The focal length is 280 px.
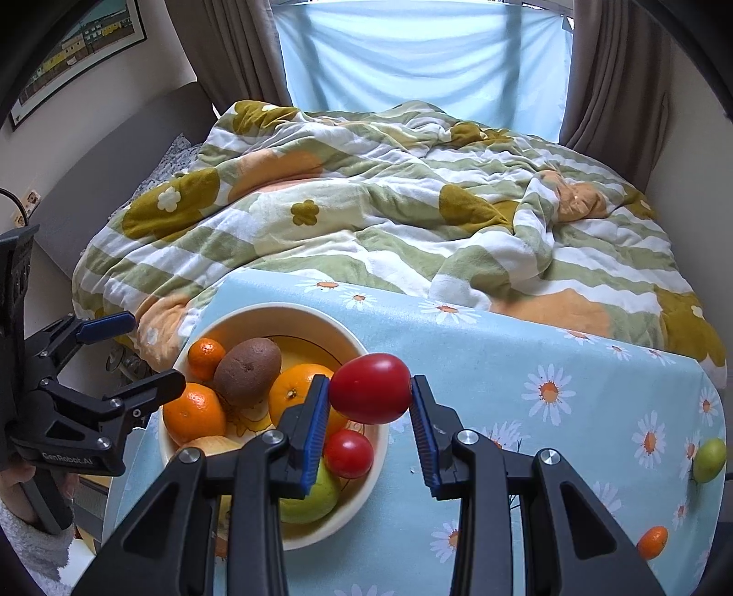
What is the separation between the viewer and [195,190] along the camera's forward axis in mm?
617

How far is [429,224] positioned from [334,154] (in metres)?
0.351

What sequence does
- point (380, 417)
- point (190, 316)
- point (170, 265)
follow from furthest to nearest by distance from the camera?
point (170, 265)
point (190, 316)
point (380, 417)

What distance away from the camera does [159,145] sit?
82.0 centimetres

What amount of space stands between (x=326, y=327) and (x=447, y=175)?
650 mm

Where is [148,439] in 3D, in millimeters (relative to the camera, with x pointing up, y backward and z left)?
(-129, -202, 225)

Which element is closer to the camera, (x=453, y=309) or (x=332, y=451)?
(x=332, y=451)

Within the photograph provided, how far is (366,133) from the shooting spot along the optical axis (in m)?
0.685

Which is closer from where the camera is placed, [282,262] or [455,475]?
[455,475]

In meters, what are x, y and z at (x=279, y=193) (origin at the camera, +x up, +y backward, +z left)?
(0.290, -0.614, 0.212)

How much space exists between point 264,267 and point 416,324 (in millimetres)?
425

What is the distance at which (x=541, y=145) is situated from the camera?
0.744m

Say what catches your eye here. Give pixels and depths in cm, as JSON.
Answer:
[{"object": "striped quilt", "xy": [367, 220], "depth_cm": 58.4}]

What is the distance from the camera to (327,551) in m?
0.155

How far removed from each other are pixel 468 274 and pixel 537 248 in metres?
0.168

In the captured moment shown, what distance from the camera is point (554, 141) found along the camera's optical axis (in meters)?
0.944

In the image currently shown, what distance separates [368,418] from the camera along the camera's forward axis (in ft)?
0.356

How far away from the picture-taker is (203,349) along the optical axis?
0.212m
